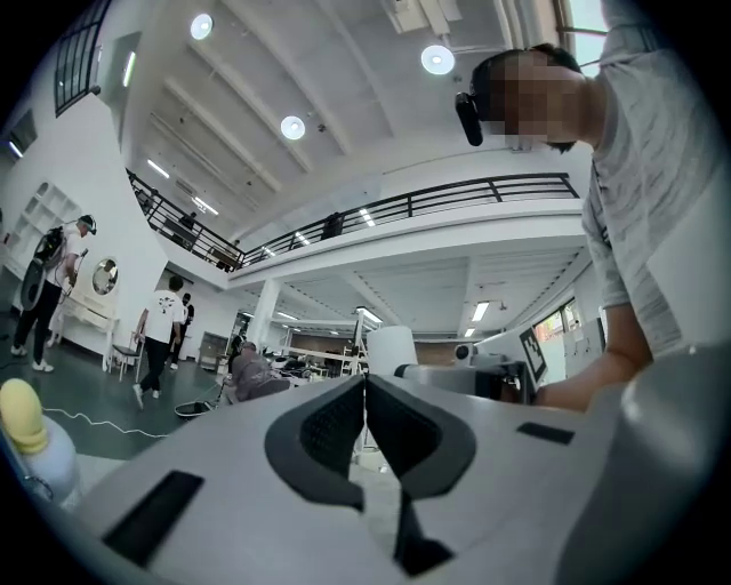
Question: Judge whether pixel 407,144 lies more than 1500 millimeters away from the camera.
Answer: Yep.

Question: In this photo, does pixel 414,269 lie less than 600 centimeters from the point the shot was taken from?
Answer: Yep.

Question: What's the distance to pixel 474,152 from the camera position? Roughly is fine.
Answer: I'd estimate 250 centimeters.

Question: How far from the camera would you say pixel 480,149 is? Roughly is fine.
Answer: About 244 centimeters.

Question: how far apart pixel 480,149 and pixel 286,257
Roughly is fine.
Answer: Roughly 430 centimeters.

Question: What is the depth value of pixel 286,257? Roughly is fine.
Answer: I'd estimate 287 centimeters.

